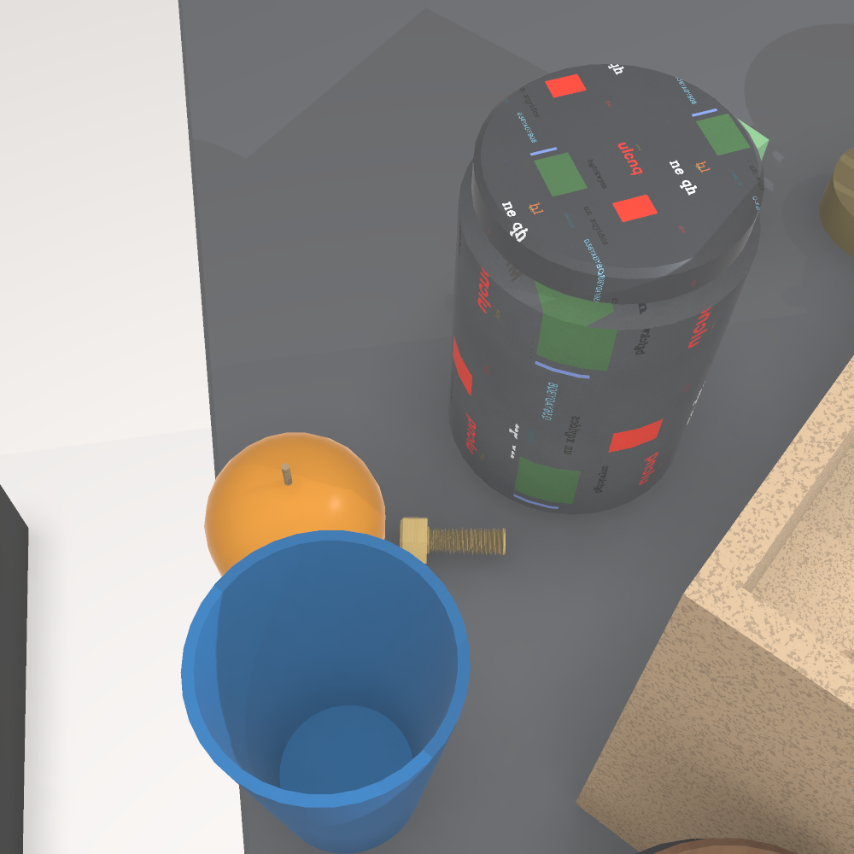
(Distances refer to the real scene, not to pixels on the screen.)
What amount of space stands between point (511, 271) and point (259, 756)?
0.524 ft

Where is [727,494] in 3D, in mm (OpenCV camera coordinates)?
(112, 25, 425)

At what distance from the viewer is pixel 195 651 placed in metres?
0.279

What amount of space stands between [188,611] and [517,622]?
735 millimetres

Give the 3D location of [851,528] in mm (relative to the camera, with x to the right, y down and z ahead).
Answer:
(154, 37, 414)

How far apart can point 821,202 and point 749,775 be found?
30.9 centimetres

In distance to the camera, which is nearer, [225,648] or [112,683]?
[225,648]

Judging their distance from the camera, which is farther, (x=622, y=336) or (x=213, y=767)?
(x=213, y=767)

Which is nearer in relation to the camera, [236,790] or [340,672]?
[340,672]

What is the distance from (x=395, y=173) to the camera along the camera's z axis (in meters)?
0.506

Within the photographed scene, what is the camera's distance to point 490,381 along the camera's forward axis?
365 mm

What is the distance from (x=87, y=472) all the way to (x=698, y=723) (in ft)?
3.221

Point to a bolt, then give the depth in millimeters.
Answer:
(443, 540), 402 millimeters

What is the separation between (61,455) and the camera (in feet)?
3.817

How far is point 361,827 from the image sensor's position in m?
0.303

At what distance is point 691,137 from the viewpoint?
12.89 inches

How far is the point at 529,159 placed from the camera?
32.2cm

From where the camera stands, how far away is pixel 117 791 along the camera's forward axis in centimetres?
99.1
